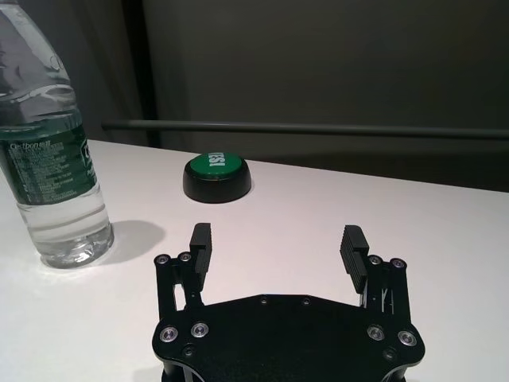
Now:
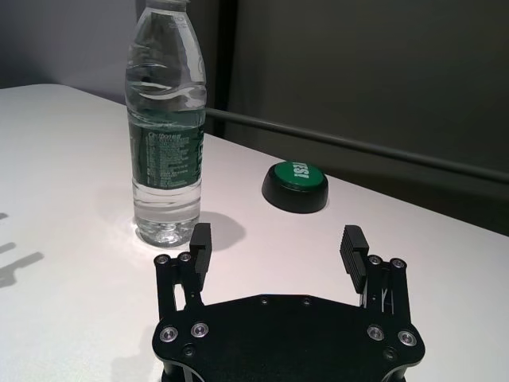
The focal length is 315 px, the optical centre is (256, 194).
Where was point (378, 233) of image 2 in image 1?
[304, 205]
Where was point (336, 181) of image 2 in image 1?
[263, 165]
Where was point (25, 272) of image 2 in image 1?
out of view
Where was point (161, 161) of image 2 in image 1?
[36, 174]
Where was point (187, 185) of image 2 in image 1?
[78, 194]
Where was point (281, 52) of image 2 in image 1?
[197, 51]
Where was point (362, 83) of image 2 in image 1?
[282, 67]
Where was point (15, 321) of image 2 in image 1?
out of view
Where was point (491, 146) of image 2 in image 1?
[412, 106]
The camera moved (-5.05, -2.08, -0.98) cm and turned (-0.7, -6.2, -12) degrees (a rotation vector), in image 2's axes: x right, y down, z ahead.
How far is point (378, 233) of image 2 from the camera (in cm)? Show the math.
Match in image 1: (304, 205)
Lens distortion: small
With the camera's turn undone = (304, 205) rotated by (0.7, 6.2, 12) degrees = (336, 215)
Parallax in x = 336 − 378 = -42 px
Pixels from centre = 336 − 256 = 80 px
Depth = (focal length × move right − pixels from centre × move ahead) ÷ parallax = (315 × (-5.05) − 80 × (-0.98)) ÷ (-42) = (-1590.75 − (-78.4)) ÷ (-42) = -1512.35 ÷ (-42) = 36.0 cm
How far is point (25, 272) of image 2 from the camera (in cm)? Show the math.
Match in image 1: out of view, so can't triangulate
Estimated depth ≈ 25.0 cm
